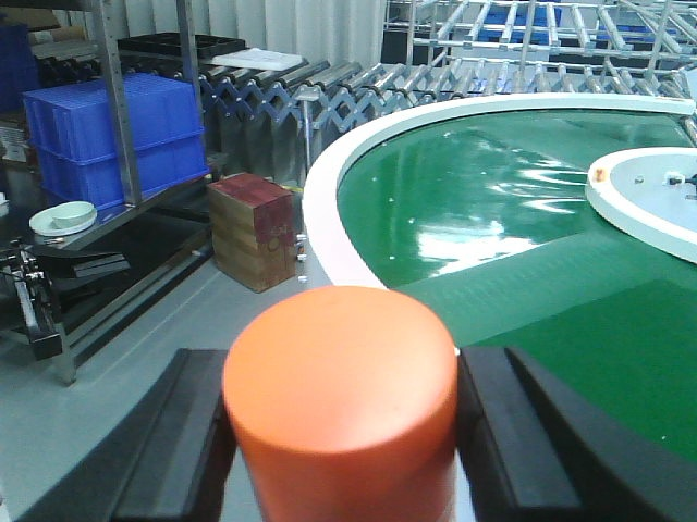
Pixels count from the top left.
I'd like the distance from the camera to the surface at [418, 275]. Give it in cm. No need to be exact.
81 cm
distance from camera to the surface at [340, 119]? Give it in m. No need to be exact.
2.10 m
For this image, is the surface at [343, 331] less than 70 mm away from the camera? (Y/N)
N
